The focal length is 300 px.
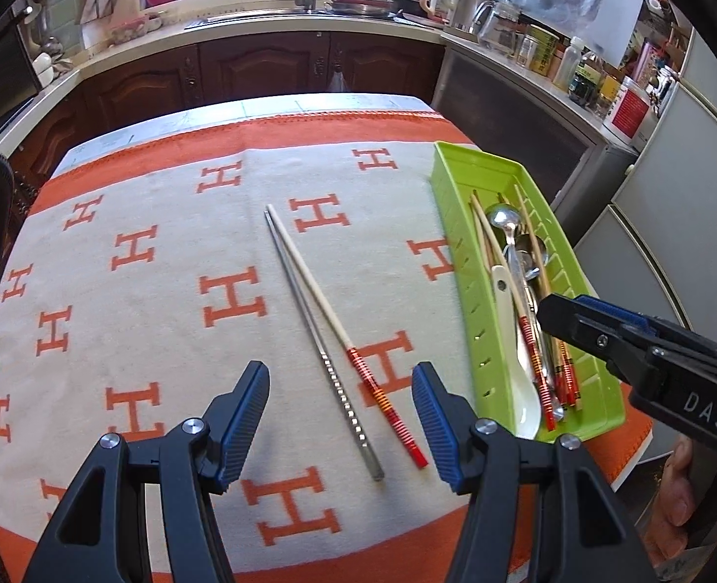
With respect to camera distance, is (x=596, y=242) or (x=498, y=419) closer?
(x=498, y=419)

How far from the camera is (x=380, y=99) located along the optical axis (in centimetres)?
45.9

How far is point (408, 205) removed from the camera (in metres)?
0.289

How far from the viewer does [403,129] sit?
0.386m

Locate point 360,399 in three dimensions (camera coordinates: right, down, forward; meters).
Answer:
(0.002, 0.067, 0.180)

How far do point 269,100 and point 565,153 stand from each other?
616mm

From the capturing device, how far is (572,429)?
0.176m

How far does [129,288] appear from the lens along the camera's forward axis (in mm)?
192

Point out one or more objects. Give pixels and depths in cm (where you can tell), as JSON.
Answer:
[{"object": "white spoon", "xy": [522, 384], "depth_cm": 17.8}, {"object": "green tray", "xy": [478, 330], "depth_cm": 19.7}, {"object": "wooden chopstick", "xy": [330, 313], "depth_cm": 20.7}, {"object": "H-patterned cloth", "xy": [152, 291], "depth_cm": 19.5}, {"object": "fridge", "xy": [670, 182]}]

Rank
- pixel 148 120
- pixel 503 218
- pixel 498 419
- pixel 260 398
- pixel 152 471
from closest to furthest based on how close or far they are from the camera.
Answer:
1. pixel 152 471
2. pixel 260 398
3. pixel 498 419
4. pixel 503 218
5. pixel 148 120

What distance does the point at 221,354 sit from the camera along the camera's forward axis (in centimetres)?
18.1

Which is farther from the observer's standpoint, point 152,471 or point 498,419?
point 498,419

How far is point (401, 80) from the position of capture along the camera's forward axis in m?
0.813

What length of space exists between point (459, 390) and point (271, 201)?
224mm

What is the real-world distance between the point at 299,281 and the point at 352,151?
196 mm

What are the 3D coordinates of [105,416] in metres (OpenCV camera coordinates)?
(-0.169, 0.086, 0.137)

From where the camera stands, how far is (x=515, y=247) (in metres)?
0.257

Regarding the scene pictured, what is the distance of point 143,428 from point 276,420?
9.0 centimetres
